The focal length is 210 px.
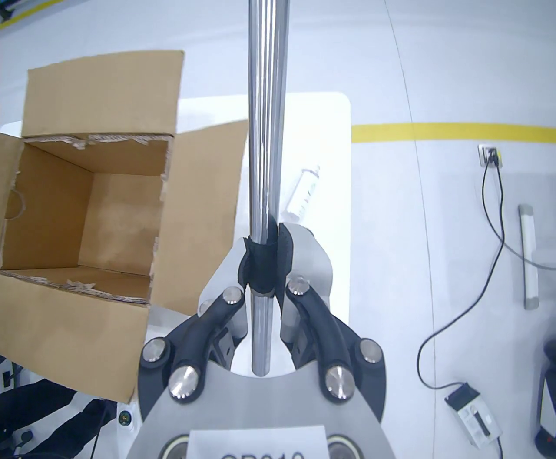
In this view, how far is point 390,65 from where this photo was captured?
106.3 cm

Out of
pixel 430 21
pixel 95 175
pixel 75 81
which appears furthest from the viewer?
pixel 430 21

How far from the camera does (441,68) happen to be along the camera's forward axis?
40.73 inches

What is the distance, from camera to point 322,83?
3.556ft

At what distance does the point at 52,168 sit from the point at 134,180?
142mm

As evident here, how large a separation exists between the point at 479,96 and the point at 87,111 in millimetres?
1658

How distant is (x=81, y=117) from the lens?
0.303 m

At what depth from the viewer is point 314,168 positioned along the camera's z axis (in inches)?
15.42

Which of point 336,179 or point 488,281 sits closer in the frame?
point 336,179

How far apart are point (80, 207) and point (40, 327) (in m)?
0.272

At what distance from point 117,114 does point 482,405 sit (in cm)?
146.0

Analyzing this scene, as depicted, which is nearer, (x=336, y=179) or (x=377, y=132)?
(x=336, y=179)

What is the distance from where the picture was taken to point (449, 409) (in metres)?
0.812

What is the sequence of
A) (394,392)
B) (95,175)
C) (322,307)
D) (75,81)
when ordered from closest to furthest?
(322,307) → (75,81) → (95,175) → (394,392)

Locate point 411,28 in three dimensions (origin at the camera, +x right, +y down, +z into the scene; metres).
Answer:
(0.829, -1.211, 1.086)

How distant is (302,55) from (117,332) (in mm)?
1474

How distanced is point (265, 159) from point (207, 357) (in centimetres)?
8.0

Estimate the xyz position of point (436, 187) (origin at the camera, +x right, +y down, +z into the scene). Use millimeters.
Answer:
(785, -214, 952)

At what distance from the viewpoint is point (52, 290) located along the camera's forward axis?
0.925ft

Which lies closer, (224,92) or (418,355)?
(418,355)

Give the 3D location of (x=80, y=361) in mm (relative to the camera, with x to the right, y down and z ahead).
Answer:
(-249, 166, 260)

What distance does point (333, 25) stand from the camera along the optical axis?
1135 mm

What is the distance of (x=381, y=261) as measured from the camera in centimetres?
93.1
